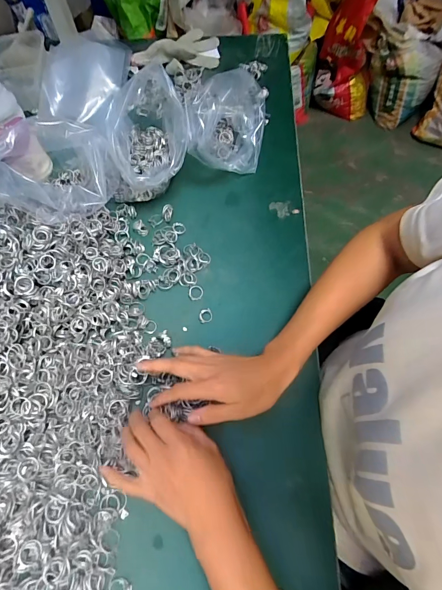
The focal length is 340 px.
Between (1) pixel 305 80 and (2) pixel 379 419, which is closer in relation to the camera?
(2) pixel 379 419

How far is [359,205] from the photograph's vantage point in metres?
1.429

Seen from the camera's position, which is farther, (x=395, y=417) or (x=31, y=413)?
(x=31, y=413)

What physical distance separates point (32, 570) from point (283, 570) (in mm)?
241

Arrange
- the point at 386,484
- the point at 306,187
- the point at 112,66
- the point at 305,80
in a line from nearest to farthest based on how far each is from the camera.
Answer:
the point at 386,484
the point at 112,66
the point at 306,187
the point at 305,80

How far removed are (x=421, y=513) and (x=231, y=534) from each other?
0.167 meters

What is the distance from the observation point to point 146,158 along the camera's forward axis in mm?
522

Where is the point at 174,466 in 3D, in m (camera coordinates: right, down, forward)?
(-0.044, 0.159, 0.315)

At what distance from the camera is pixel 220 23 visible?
4.513ft

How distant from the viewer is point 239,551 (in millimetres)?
297

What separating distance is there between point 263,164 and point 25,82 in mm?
520

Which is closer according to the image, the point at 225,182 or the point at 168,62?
the point at 225,182

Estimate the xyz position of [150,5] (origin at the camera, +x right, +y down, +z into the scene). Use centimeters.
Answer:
(-30.4, -124.3, 138.8)

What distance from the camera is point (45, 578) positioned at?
32.5 centimetres

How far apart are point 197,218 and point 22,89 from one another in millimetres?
493

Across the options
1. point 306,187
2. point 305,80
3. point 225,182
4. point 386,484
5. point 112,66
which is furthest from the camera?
point 305,80

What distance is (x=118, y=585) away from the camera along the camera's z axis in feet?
1.102

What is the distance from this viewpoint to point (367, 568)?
40.8cm

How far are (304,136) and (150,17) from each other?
845mm

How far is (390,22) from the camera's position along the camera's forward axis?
4.915ft

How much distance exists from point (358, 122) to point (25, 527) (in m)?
1.894

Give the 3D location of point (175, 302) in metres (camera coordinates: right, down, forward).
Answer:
(-0.064, 0.010, 0.462)

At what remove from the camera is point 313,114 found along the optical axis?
1648 mm
